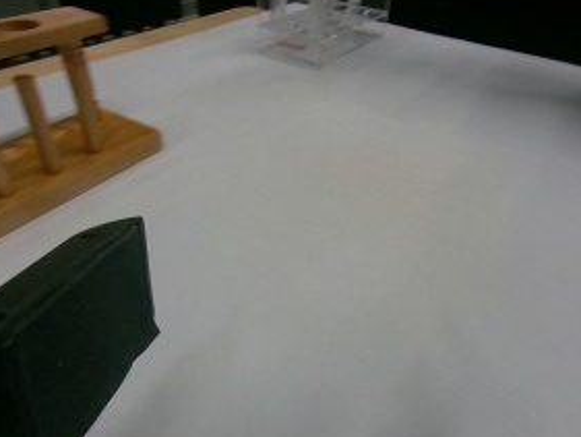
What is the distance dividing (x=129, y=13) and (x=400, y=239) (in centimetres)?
253.0

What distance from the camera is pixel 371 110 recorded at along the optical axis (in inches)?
15.63

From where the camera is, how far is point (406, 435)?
16.7cm

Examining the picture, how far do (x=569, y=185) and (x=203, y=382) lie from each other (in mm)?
278

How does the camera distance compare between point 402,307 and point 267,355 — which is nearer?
point 267,355

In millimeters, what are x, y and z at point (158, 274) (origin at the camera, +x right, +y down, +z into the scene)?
(-67, 29, 236)

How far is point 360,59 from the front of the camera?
503 mm

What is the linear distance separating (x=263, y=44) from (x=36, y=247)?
0.369 meters

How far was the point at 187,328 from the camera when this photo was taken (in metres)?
0.209

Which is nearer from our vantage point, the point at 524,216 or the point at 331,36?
the point at 524,216

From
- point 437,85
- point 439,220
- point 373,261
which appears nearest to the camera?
point 373,261

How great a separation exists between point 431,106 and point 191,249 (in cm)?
27.1

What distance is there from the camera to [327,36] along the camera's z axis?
48.1 cm

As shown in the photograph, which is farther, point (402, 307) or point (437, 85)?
point (437, 85)

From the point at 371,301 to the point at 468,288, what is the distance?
0.174 feet

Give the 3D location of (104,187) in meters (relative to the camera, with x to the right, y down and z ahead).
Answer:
(-0.117, -0.020, 0.296)

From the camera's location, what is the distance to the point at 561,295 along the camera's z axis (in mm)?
222

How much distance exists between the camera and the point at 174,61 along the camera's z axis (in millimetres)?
480

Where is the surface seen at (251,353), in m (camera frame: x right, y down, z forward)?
(-0.017, 0.059, 0.198)

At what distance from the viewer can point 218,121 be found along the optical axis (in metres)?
0.372

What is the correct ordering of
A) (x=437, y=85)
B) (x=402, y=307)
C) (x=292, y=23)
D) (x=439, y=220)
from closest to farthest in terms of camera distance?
1. (x=402, y=307)
2. (x=439, y=220)
3. (x=437, y=85)
4. (x=292, y=23)

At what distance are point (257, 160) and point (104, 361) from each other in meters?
0.256

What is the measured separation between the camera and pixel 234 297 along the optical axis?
224 millimetres
